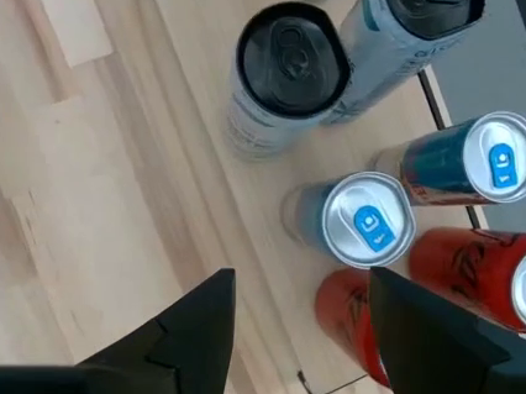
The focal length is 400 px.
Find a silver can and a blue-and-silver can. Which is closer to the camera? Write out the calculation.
Silver can: pixel (292, 71), depth ≈ 18.7 cm
Blue-and-silver can: pixel (471, 166), depth ≈ 22.6 cm
Compare the depths: 18.7 < 22.6
Answer: silver can
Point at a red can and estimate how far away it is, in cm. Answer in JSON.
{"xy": [341, 298], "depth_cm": 29.1}
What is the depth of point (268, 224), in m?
0.341
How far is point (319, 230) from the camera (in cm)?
22.2
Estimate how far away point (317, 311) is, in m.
0.334
